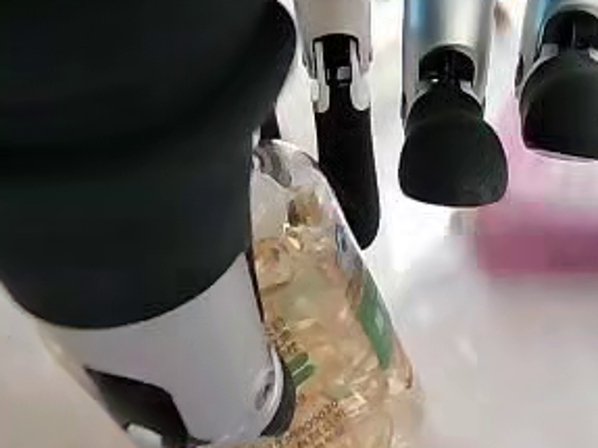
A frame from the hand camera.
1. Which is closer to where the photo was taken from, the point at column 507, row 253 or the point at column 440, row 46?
the point at column 440, row 46
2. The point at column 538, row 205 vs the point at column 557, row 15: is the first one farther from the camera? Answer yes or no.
yes
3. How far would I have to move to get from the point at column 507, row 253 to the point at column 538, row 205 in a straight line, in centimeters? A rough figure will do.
2cm
